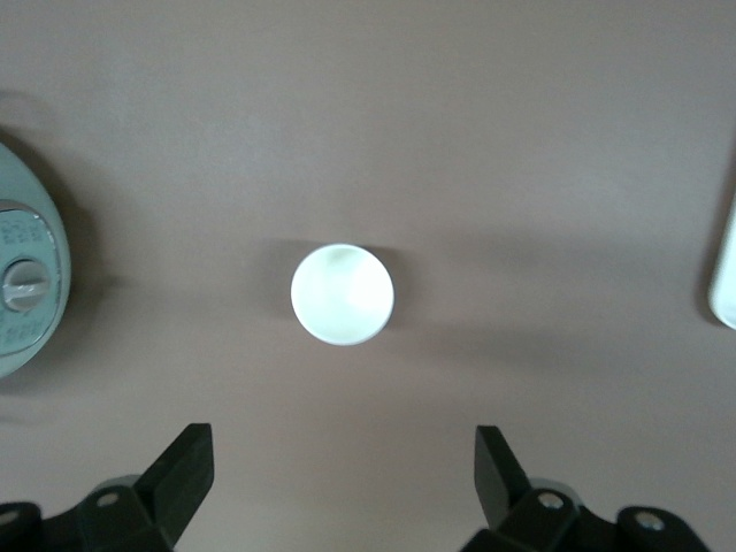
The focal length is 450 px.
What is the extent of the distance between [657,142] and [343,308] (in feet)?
1.026

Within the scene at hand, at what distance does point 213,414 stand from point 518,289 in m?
0.326

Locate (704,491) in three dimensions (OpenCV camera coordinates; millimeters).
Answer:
(340, 216, 453)

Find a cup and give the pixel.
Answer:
(342, 293)

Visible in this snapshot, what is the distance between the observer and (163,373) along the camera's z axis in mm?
443

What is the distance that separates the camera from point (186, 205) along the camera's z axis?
0.410 meters

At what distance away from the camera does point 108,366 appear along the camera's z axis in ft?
1.453

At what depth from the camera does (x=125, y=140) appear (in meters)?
0.401

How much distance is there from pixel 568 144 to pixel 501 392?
24.0cm

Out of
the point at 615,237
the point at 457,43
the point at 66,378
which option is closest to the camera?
the point at 457,43

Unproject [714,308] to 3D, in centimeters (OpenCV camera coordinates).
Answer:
(31.4, 2.5, 40.5)

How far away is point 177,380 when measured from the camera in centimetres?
44.4

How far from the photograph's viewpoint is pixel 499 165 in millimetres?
397

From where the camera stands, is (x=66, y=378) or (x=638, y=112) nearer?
(x=638, y=112)

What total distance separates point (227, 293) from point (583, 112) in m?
0.363

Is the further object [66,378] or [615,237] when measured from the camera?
[66,378]

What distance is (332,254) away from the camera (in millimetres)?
339

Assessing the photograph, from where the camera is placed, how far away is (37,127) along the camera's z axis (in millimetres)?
400
